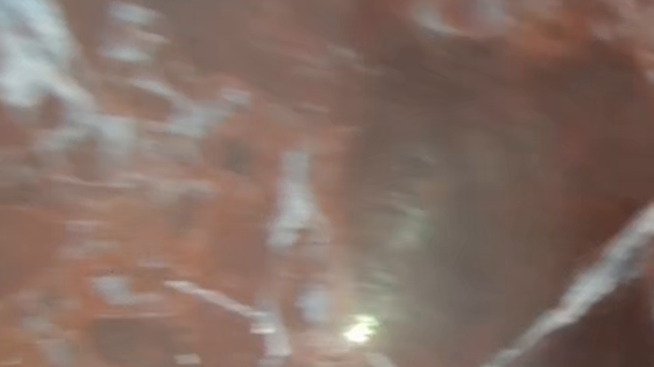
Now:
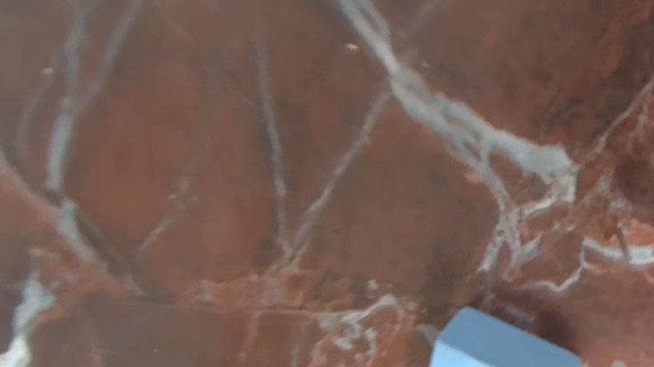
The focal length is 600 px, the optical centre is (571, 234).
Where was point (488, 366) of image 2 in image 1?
out of view
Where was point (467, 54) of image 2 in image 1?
out of view
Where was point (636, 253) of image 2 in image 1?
out of view
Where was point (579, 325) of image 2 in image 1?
out of view
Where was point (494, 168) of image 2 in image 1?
out of view
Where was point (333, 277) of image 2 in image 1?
out of view
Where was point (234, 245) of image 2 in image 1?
out of view
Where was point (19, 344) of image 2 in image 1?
out of view
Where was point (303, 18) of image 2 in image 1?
out of view
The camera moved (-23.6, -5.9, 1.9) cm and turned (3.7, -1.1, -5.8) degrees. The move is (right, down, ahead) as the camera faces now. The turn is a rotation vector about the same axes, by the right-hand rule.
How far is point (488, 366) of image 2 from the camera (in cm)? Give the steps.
Match in image 1: out of view, so can't triangulate
Depth ≈ 12.0 cm
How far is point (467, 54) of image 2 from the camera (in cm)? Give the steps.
Match in image 1: out of view, so can't triangulate
Depth ≈ 11.5 cm
